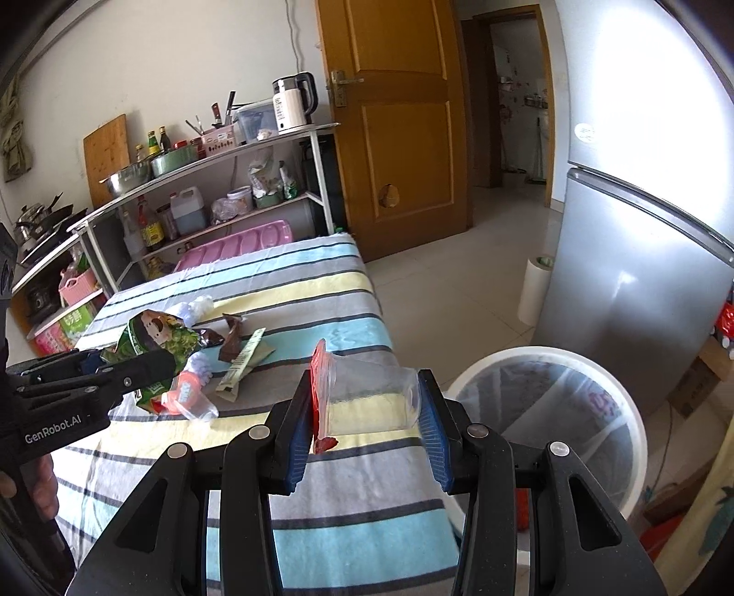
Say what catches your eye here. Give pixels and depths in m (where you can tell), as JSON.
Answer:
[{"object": "clear plastic cup", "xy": [376, 399]}, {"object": "white-rimmed lined bin", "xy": [638, 440]}, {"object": "pale sachet", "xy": [243, 362], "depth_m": 0.251}]

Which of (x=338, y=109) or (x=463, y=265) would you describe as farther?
(x=463, y=265)

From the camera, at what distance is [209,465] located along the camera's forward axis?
6.3 centimetres

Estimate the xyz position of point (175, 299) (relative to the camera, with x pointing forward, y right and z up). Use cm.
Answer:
(40.7, -32.8, 1.5)

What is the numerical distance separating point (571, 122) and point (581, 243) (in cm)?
29.5

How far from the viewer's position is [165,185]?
104.1 cm

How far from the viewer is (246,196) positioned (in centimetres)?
120.7

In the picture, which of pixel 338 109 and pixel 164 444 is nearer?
pixel 164 444

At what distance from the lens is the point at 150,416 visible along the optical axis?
0.218 meters

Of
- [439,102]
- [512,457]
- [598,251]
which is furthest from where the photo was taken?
[439,102]

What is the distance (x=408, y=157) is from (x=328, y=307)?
122.6 cm

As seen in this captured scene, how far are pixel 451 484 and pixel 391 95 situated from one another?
1436 mm

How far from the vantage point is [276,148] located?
1211 mm

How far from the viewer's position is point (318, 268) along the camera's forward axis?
16.30 inches

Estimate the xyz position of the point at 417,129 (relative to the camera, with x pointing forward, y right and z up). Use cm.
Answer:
(119.7, 26.2, 89.3)

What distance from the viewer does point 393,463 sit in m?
0.176

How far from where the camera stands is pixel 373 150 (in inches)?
46.22

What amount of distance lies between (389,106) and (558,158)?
66.73 inches
